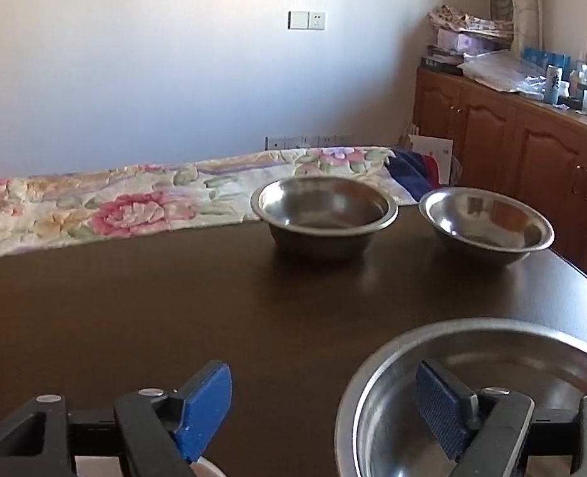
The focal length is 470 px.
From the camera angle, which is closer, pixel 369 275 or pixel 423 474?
pixel 423 474

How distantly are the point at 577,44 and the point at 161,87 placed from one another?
1.773 metres

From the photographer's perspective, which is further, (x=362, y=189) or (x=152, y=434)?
(x=362, y=189)

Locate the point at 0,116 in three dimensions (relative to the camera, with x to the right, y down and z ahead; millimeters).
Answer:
(-1301, -549, 1725)

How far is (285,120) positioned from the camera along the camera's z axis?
211.2cm

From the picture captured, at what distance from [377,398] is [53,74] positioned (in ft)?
6.628

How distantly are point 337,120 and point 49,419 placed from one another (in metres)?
2.196

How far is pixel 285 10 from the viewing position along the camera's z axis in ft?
6.160

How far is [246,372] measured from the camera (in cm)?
28.2

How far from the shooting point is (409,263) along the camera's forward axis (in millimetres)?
402

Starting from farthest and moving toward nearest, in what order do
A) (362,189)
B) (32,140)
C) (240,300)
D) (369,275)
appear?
(32,140), (362,189), (369,275), (240,300)

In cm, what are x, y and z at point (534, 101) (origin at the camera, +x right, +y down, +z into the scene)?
(85.2, -50.3, 146.7)

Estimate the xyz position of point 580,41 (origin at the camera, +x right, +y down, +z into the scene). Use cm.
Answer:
(116.0, -83.6, 153.6)

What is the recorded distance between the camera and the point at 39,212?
1.084m

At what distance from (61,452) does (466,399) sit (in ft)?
0.277

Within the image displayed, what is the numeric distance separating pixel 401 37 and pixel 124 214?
161.4cm

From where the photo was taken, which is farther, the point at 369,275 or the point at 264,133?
the point at 264,133

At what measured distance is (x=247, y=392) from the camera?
0.267 m

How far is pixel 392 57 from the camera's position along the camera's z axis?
209.2 cm

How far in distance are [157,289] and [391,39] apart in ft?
6.672

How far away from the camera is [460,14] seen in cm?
187.1

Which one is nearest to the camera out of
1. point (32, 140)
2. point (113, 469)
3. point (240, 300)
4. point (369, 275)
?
point (113, 469)

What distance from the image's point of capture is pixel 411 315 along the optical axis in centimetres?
33.8
